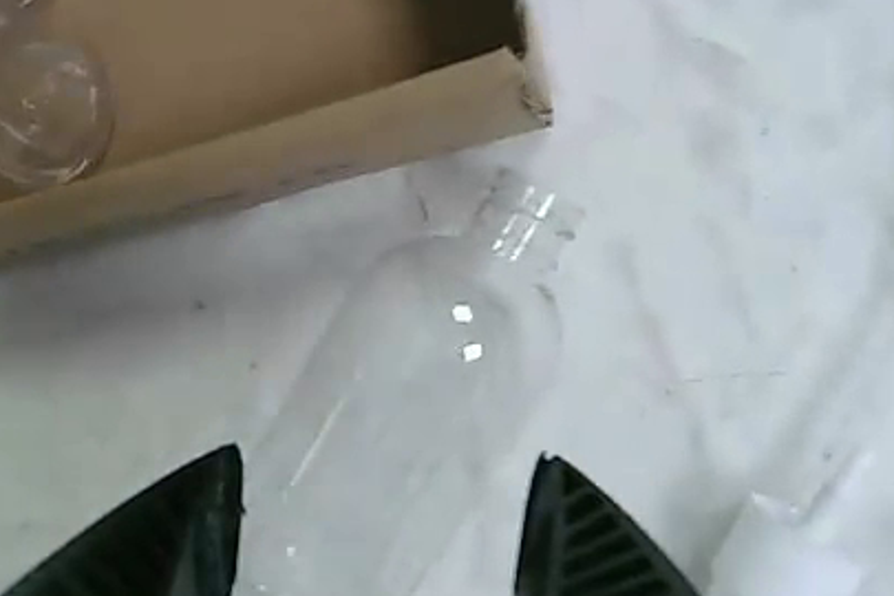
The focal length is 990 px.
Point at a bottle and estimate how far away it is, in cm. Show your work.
Pixel: (420, 385)
Edges: (299, 381), (476, 493)
Span in pixels = √((476 - 299)² + (493 - 381)²) = 209 px
Actual span ≈ 4.6 cm
Distance = focal length · actual span / span in pixels = 990 · 4.6 / 209 = 21.8 cm
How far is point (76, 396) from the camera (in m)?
0.239
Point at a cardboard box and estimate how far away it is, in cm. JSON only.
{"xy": [303, 16], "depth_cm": 21.4}
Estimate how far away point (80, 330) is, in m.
0.237
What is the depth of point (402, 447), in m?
0.217
